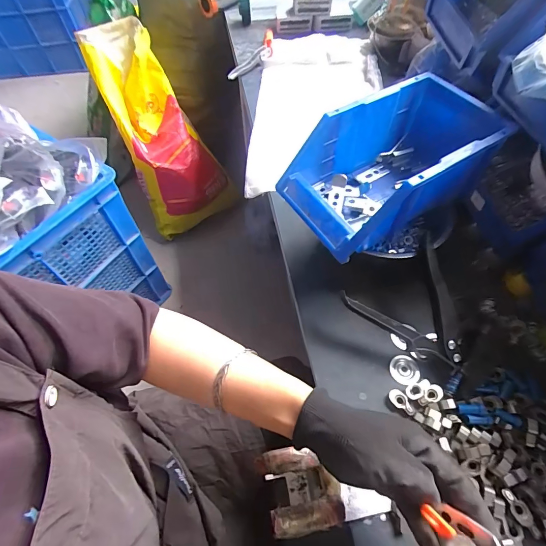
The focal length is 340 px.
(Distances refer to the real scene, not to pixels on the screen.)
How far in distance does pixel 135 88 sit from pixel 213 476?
1075 millimetres

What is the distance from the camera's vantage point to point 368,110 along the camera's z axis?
17.94 inches

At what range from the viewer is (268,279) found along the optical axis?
1.332 metres

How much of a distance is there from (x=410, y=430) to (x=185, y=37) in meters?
1.256

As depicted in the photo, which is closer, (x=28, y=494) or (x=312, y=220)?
(x=28, y=494)

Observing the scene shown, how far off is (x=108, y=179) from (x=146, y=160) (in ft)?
1.189

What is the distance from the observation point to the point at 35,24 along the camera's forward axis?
5.418 ft

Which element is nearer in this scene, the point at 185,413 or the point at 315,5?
the point at 185,413

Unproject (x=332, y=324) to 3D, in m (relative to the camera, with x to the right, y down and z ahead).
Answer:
(0.084, 0.073, 0.484)

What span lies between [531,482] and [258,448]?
12.63 inches

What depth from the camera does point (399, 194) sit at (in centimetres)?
36.6

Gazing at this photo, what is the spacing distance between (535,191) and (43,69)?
2391 millimetres

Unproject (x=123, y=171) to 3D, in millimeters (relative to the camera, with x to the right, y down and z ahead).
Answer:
(-622, -424, 1420)

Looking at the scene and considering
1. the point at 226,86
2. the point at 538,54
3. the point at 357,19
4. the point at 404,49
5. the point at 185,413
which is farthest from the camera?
the point at 226,86

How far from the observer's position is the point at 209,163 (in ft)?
3.848

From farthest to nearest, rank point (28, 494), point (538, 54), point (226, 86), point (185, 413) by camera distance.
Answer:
point (226, 86) > point (185, 413) > point (538, 54) > point (28, 494)

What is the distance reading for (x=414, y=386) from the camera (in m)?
0.418

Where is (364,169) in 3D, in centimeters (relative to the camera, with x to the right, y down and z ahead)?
(14.1, -16.0, 52.8)

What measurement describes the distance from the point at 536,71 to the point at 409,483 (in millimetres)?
424

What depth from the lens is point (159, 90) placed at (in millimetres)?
1084

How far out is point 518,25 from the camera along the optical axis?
1.396 ft

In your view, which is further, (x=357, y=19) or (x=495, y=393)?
(x=357, y=19)

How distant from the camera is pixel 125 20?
1036mm
